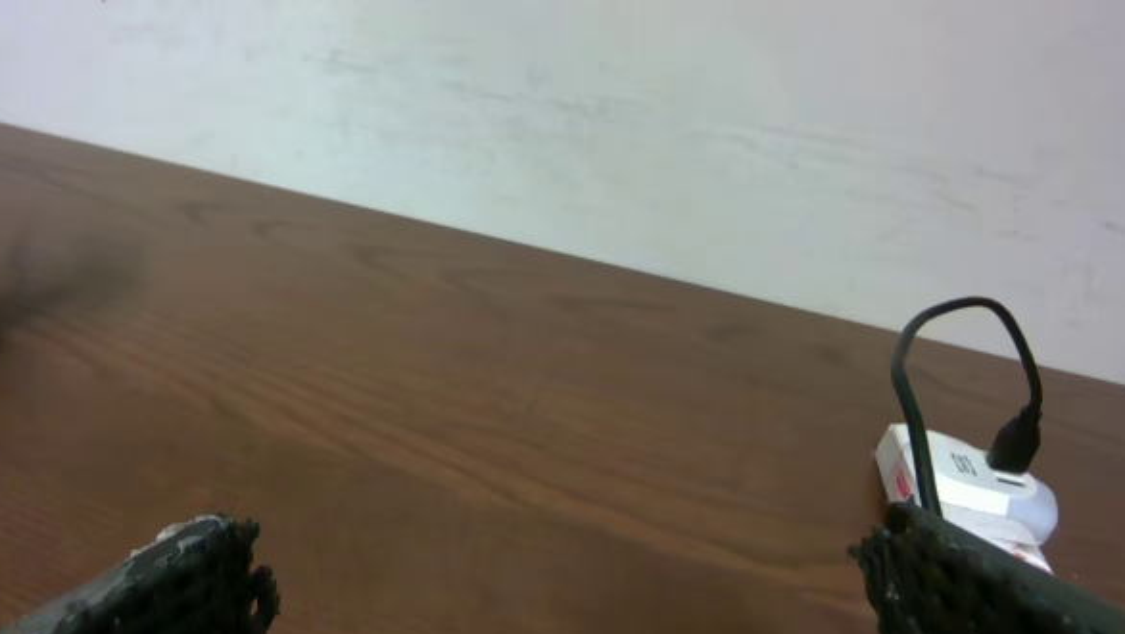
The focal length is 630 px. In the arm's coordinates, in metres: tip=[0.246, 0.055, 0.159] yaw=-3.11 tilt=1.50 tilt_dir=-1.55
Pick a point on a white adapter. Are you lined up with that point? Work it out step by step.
White adapter: at (999, 502)
Where the gripper would land, going straight down: below the picture
Gap right in the picture ≈ 0.237 m
Gap up in the picture ≈ 0.167 m
Picture right, in the arm's axes = (cos(yaw), sin(yaw)) = (cos(-3.11), sin(-3.11)) = (-1.000, -0.032)
Picture up, in the arm's axes = (-sin(yaw), cos(yaw)) = (0.032, -1.000)
Move = gap right × picture right + gap up × picture up = 0.237 × (-1.000, -0.032) + 0.167 × (0.032, -1.000) = (-0.232, -0.175) m
Target = tip + move = (0.246, 0.055) + (-0.232, -0.175) = (0.014, -0.120) m
Length of the move = √((-0.232)² + (-0.175)²) = 0.291 m
Lined up (within 0.02 m)? 0.291 ≥ 0.02, so no
